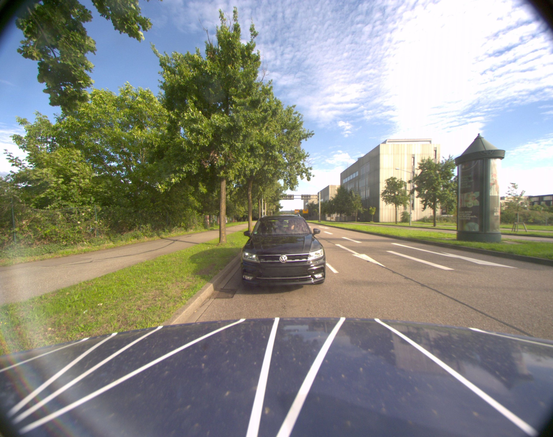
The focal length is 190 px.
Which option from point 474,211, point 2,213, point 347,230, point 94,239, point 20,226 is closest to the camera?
point 2,213

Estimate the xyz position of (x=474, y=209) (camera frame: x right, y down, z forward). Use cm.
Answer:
(953, -55, 939)

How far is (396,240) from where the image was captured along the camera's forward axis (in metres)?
12.5

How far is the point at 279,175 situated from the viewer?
20259mm

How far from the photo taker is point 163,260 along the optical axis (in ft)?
23.6

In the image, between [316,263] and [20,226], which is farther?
[20,226]

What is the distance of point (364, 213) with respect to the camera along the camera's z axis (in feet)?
226

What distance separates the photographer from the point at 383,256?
25.6 ft

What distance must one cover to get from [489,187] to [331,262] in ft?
28.7

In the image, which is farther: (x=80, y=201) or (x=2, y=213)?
(x=80, y=201)

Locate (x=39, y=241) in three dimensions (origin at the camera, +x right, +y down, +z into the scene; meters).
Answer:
(-8.17, 0.73, 6.67)

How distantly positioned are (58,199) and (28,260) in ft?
13.2

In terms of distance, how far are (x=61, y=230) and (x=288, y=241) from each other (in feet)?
31.9

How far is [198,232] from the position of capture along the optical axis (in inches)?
723

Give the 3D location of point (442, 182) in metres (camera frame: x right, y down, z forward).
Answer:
(22.75, -5.22, 26.83)

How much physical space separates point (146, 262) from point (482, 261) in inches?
465

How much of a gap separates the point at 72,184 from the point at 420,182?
37914 mm

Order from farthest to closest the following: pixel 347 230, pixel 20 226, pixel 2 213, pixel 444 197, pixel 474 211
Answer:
pixel 444 197 > pixel 347 230 > pixel 474 211 > pixel 20 226 > pixel 2 213

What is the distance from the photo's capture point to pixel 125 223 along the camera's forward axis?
32.9 feet

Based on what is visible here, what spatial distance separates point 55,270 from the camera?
567cm

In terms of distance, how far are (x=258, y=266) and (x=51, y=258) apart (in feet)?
26.5

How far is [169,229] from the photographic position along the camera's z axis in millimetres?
14063

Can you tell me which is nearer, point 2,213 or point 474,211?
point 2,213
